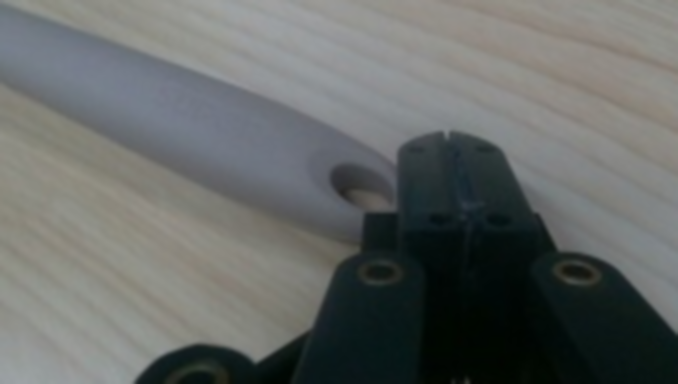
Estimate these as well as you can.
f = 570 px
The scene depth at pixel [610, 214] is 11 centimeters.
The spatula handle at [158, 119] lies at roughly 10 centimeters from the camera.
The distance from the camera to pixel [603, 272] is 7 centimeters.
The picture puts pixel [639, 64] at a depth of 12 centimeters.
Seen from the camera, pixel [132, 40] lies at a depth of 14 centimeters.
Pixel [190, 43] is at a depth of 14 centimeters.
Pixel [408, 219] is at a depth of 8 centimeters.
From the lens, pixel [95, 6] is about 15 centimeters away.
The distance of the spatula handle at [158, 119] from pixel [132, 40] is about 6 centimeters.
